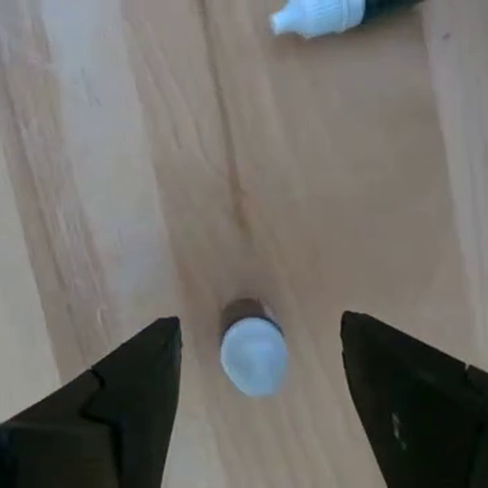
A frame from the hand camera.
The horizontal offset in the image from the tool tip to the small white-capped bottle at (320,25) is 19 millimeters to the right.
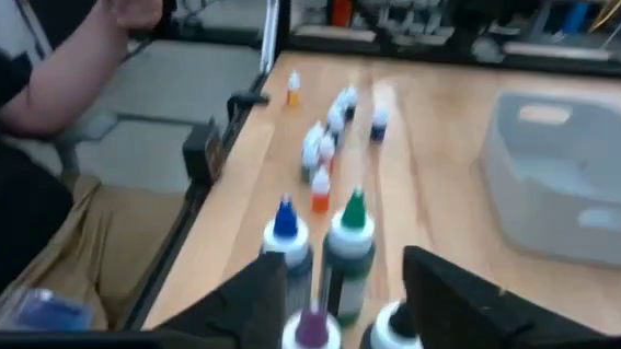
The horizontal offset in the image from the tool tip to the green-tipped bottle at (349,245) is 12 millimeters to the right.
